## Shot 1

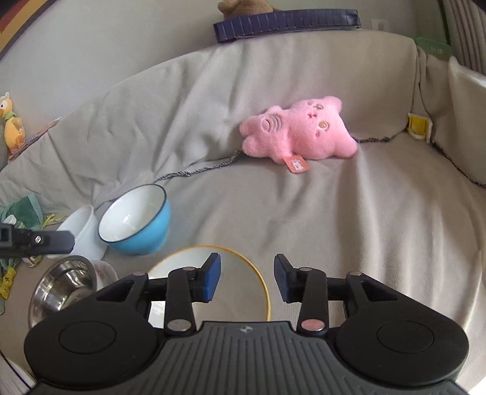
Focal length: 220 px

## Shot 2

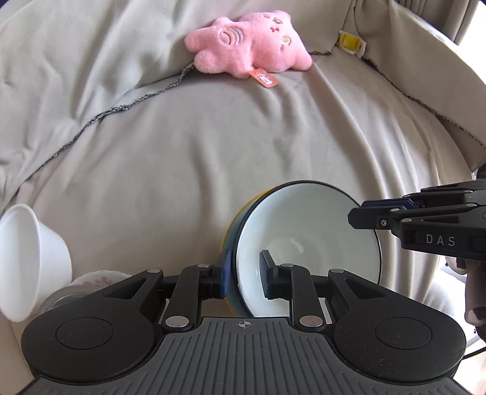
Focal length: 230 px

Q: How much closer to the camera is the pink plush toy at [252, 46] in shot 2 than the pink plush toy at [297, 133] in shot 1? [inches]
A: 4
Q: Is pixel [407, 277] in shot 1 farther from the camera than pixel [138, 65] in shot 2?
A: no
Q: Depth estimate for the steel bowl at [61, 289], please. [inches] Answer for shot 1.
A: 11
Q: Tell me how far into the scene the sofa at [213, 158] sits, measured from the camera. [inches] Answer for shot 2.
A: 12
